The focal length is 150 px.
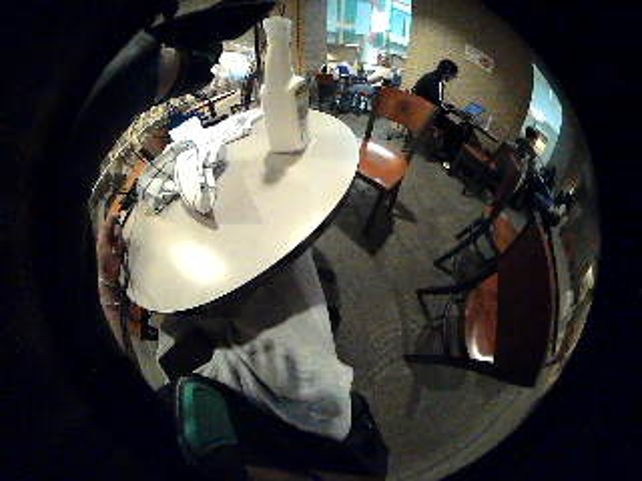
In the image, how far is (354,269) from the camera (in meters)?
0.929

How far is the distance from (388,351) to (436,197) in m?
1.517

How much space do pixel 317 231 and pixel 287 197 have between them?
66mm

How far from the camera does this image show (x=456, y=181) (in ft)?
5.339

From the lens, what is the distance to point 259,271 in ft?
0.493

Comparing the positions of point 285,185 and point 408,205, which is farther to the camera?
point 408,205

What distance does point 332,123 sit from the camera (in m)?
0.366

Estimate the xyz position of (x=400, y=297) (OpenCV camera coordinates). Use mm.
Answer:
(463, 411, 838)

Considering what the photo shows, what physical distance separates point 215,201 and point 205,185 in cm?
3.4

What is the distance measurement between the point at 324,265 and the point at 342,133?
0.759 meters

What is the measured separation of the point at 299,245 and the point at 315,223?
3.3cm

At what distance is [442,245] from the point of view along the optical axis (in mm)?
1051

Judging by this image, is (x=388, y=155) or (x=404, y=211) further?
(x=404, y=211)

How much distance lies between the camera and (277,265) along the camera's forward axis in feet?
0.538

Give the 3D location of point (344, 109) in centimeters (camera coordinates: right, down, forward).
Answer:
(45.0, -304.2, 306.7)

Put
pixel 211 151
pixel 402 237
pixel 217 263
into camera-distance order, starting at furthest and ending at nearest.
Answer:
pixel 402 237 → pixel 211 151 → pixel 217 263

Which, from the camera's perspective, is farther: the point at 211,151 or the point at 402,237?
the point at 402,237

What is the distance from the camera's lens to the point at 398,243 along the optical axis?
3.430 ft

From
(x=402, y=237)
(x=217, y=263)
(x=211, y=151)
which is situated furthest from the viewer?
(x=402, y=237)

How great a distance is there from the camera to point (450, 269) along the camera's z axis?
0.936 metres

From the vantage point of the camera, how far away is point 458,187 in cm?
155.4

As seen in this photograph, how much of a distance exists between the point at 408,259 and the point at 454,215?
87.0cm

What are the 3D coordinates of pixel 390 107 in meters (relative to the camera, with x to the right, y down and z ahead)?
(0.389, -0.758, 0.700)
